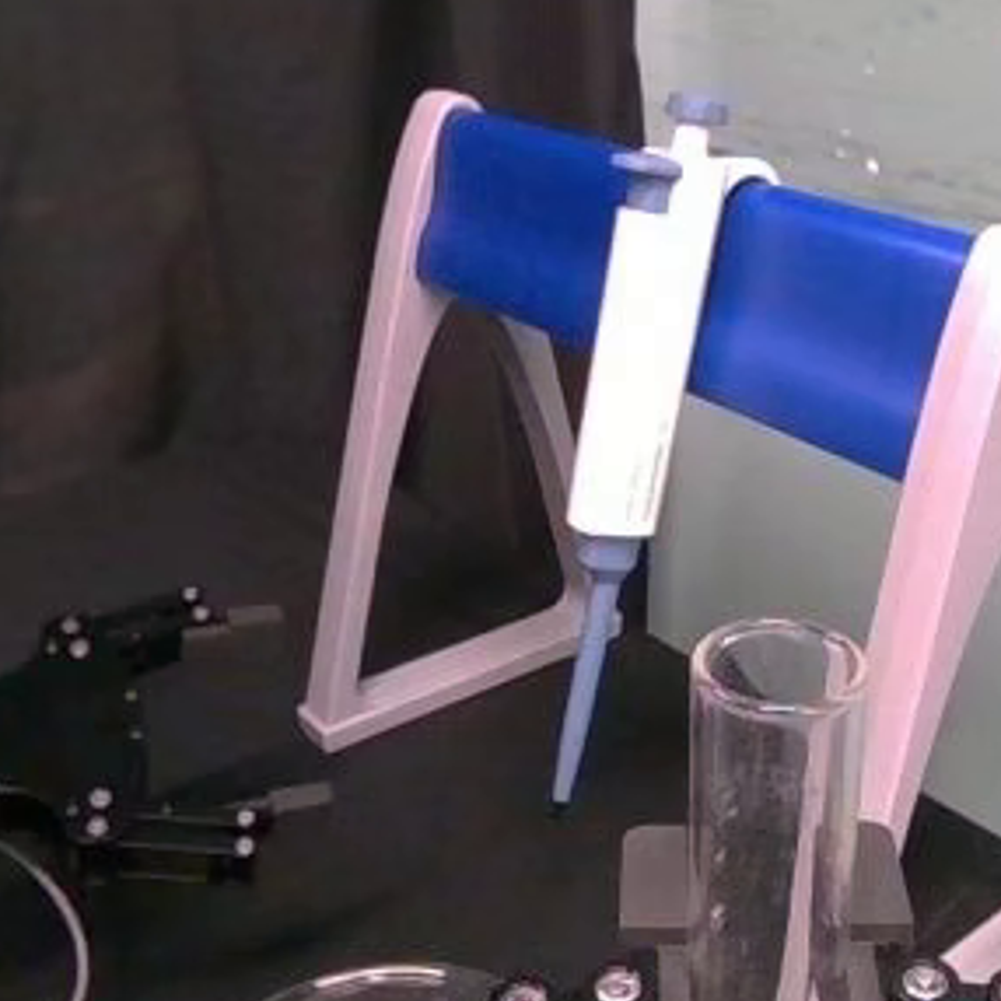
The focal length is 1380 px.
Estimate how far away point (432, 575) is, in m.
0.750
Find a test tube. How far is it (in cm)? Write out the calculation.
Pixel: (761, 824)
Edge pixels: (691, 887), (848, 887)
Span in the image = 848 - 691 = 157 px
True span ≈ 1.6 cm
Depth = focal length × true span / span in the image = 1380 × 1.6 / 157 = 14.1 cm
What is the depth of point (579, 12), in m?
0.902
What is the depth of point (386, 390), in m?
0.567
